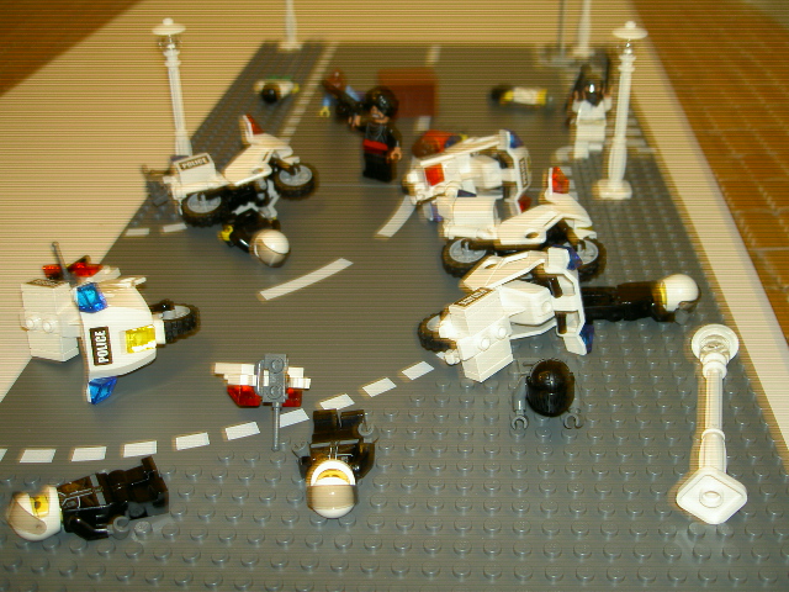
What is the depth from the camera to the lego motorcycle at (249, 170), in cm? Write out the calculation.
Edge pixels: (182, 217), (291, 147)
True size across the view ≈ 6.1 cm
Size in pixels = √((291 − 182)² + (217 − 147)²) = 130 px
Focal length ≈ 890 px
Depth = focal length × true size ÷ size in pixels = 890 × 6.1 ÷ 130 = 41.8 cm
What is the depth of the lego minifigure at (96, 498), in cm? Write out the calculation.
Edge pixels: (11, 528), (166, 485)
True size across the view ≈ 4.4 cm
Size in pixels = √((166 − 11)² + (528 − 485)²) = 161 px
Depth = focal length × true size ÷ size in pixels = 890 × 4.4 ÷ 161 = 24.3 cm
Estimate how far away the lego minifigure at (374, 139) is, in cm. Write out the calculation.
Edge pixels: (376, 86), (382, 181)
True size across the view ≈ 4.7 cm
Size in pixels = √((382 − 376)² + (181 − 86)²) = 95 px
Depth = focal length × true size ÷ size in pixels = 890 × 4.7 ÷ 95 = 44.0 cm
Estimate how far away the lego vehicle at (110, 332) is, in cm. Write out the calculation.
Edge pixels: (52, 242), (183, 337)
True size across the view ≈ 5.5 cm
Size in pixels = √((183 − 52)² + (337 − 242)²) = 162 px
Depth = focal length × true size ÷ size in pixels = 890 × 5.5 ÷ 162 = 30.2 cm
